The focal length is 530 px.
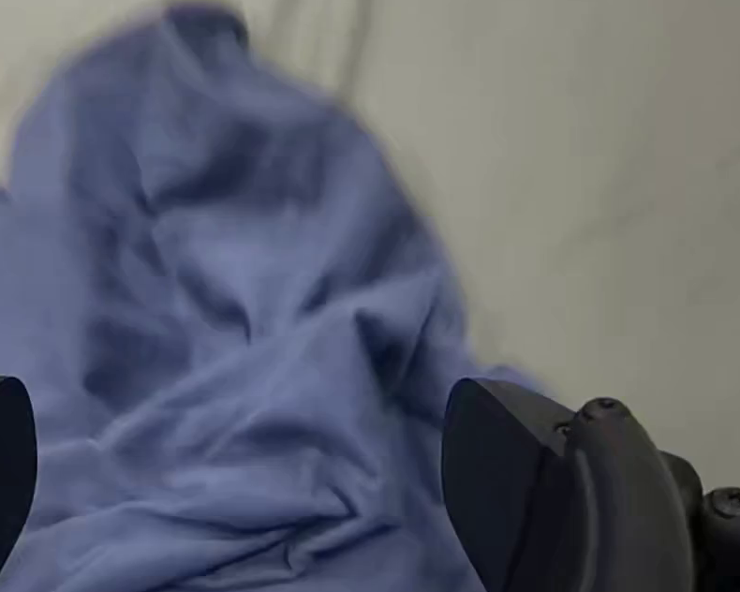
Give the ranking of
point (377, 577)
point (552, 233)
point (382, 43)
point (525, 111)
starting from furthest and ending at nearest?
point (382, 43) → point (525, 111) → point (552, 233) → point (377, 577)

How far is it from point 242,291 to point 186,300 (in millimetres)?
26

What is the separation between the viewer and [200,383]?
0.591ft

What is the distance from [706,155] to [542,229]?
0.314 feet

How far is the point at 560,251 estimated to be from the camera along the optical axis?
206 millimetres

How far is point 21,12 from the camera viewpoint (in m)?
0.39

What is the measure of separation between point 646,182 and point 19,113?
1.231 feet

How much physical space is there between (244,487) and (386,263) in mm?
93

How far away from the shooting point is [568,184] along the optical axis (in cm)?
22.1

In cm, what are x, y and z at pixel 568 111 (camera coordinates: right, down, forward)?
(10.0, -8.3, 24.1)

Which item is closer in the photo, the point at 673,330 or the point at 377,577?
the point at 377,577

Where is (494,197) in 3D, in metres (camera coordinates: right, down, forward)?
(0.053, -0.039, 0.222)

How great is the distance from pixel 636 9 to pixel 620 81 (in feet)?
0.24

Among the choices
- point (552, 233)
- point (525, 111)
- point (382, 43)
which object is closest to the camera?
point (552, 233)

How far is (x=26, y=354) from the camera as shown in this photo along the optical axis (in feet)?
0.63

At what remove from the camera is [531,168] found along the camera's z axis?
22.8 cm

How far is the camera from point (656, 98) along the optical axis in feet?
0.78

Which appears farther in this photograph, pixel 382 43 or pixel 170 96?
pixel 382 43

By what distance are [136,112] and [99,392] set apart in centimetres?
13.4

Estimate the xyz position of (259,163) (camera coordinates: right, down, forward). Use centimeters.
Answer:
(-4.6, -5.5, 21.5)

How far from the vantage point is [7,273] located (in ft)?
0.71

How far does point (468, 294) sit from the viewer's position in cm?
20.2

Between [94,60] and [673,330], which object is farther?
[94,60]
